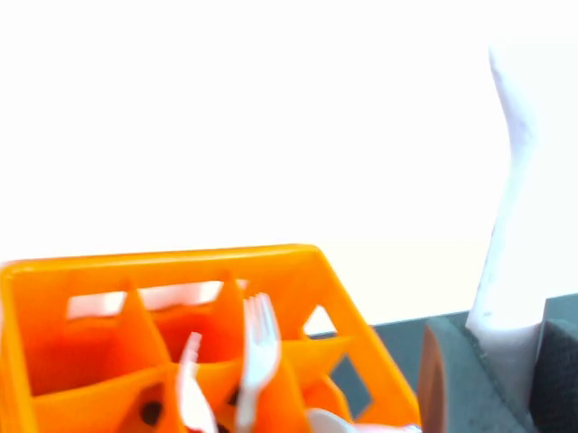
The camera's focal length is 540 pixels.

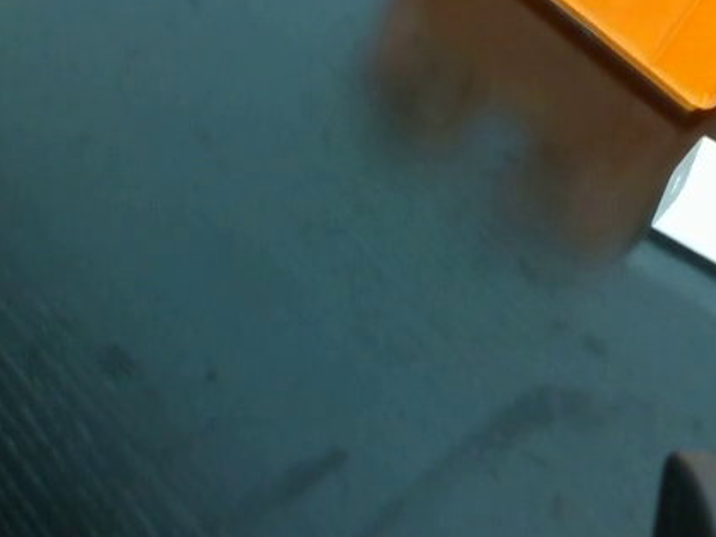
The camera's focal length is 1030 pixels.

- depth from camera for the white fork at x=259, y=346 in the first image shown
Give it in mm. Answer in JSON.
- {"value_mm": 329}
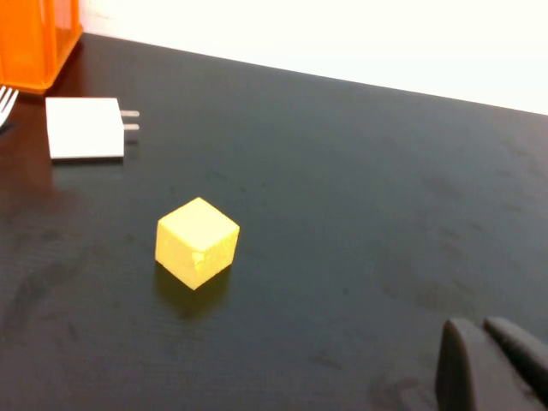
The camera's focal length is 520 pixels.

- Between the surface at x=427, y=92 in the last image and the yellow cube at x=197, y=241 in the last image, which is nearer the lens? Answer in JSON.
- {"value": "yellow cube at x=197, y=241 in the last image"}
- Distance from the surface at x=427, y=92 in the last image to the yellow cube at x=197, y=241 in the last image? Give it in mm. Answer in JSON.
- {"value_mm": 427}
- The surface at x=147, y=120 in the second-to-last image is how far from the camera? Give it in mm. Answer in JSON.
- {"value_mm": 405}
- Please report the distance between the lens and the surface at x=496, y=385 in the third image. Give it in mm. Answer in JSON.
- {"value_mm": 86}
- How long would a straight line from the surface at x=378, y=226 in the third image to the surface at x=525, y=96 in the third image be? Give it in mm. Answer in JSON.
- {"value_mm": 360}
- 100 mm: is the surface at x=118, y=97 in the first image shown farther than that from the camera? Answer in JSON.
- {"value": true}
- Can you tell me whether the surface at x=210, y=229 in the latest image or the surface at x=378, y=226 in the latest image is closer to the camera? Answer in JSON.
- {"value": "surface at x=210, y=229 in the latest image"}
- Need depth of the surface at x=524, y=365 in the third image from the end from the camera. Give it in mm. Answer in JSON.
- {"value_mm": 110}
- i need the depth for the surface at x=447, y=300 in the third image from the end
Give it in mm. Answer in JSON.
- {"value_mm": 613}
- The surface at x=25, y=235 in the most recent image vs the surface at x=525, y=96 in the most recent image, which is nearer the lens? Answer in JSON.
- {"value": "surface at x=25, y=235 in the most recent image"}
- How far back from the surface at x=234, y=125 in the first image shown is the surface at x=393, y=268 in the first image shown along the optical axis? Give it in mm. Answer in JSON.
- {"value_mm": 197}
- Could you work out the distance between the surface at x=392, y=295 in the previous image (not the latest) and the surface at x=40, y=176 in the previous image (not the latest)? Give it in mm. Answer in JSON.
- {"value_mm": 139}
